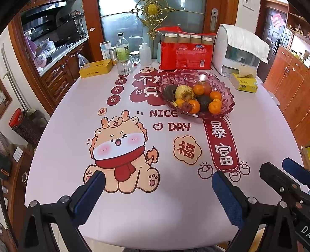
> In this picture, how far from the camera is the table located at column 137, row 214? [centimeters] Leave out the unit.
24.5
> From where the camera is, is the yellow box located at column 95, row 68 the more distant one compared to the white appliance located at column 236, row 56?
Yes
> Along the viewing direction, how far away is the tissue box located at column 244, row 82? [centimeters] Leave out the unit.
50.1
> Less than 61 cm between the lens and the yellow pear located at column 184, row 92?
Yes
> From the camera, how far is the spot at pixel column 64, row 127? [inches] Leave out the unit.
16.1
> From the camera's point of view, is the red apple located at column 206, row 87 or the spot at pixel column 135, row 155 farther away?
red apple located at column 206, row 87
